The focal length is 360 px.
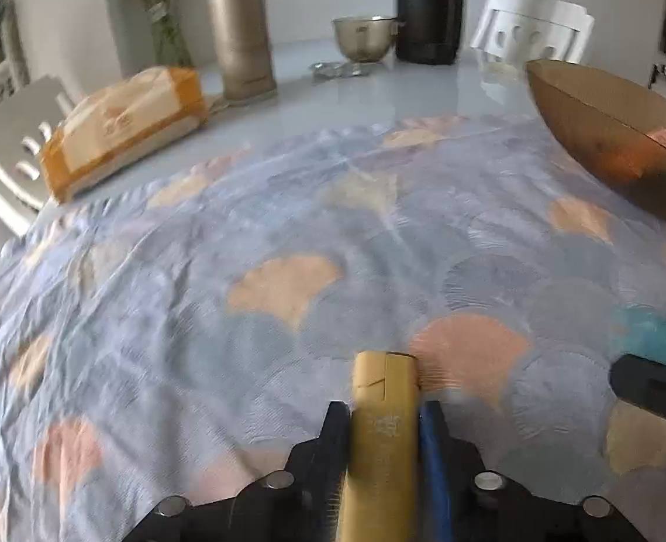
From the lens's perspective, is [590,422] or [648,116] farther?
[648,116]

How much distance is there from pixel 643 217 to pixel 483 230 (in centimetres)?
14.4

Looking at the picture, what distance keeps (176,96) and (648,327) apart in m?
0.435

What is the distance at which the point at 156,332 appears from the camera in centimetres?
16.1

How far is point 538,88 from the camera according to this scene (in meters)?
0.206

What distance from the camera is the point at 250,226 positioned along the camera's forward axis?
0.692 ft

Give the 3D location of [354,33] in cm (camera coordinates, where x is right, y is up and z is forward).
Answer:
(2.0, 37.9, 48.1)

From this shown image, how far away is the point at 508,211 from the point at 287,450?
0.592 ft

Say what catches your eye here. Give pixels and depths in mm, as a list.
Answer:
- fan-patterned cloth (268, 256): 190 mm

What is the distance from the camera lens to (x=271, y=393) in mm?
134

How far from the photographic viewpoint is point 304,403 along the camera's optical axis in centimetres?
12.9

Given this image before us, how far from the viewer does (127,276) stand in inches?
7.65

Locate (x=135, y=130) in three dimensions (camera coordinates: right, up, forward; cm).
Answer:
(-20.7, 15.1, 31.5)

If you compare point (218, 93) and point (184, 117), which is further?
point (218, 93)

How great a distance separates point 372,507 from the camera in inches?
3.51

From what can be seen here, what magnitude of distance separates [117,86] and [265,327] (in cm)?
37.0

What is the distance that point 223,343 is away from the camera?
0.502 feet

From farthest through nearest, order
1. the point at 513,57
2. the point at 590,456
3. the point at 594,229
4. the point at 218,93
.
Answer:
the point at 513,57 → the point at 218,93 → the point at 594,229 → the point at 590,456
